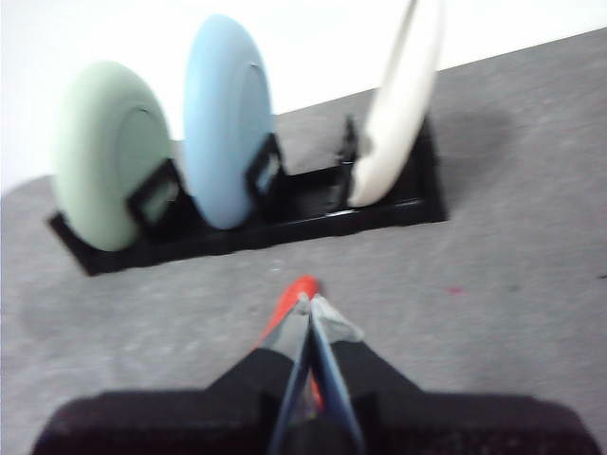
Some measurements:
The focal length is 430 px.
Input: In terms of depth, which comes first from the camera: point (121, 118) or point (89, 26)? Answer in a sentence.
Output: Out of point (121, 118) and point (89, 26), closest to the camera is point (121, 118).
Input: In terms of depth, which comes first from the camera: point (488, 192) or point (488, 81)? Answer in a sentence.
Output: Out of point (488, 192) and point (488, 81), closest to the camera is point (488, 192).
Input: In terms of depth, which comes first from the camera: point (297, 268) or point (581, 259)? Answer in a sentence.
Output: Out of point (297, 268) and point (581, 259), closest to the camera is point (581, 259).
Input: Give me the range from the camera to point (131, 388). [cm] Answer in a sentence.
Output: The distance between the lens and point (131, 388) is 32.1 centimeters.
